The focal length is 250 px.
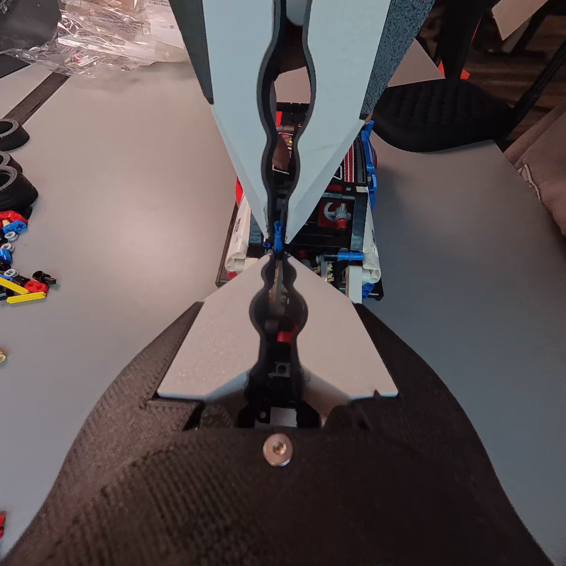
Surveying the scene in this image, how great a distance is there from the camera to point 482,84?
2.026 m

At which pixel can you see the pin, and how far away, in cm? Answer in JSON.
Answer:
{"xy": [277, 234], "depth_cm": 13.4}

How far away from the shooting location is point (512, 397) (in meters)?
0.159

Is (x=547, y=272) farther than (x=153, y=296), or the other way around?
(x=547, y=272)

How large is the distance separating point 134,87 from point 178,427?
47.6 cm

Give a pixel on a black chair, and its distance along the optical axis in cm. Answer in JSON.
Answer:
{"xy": [438, 113], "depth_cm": 30.1}

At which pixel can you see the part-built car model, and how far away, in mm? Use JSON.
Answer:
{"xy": [352, 228], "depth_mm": 151}

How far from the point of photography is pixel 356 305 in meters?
0.096

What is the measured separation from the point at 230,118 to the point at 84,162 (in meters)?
0.262

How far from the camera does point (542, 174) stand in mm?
252

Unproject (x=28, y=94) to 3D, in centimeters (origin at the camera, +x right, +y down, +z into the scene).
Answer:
(-35.2, -26.0, 33.5)

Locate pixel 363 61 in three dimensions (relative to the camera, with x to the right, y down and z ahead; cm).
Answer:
(2.8, -7.7, 8.6)

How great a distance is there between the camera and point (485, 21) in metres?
2.330

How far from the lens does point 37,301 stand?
18.1 centimetres

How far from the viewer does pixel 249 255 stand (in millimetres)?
155

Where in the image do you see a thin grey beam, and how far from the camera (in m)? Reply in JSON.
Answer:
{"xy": [277, 291], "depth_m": 0.141}

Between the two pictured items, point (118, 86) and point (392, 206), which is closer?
point (392, 206)

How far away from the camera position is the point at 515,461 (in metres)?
0.142

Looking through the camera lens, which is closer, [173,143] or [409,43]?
[409,43]

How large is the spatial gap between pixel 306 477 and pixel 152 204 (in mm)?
255

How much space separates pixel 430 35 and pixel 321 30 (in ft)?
12.148
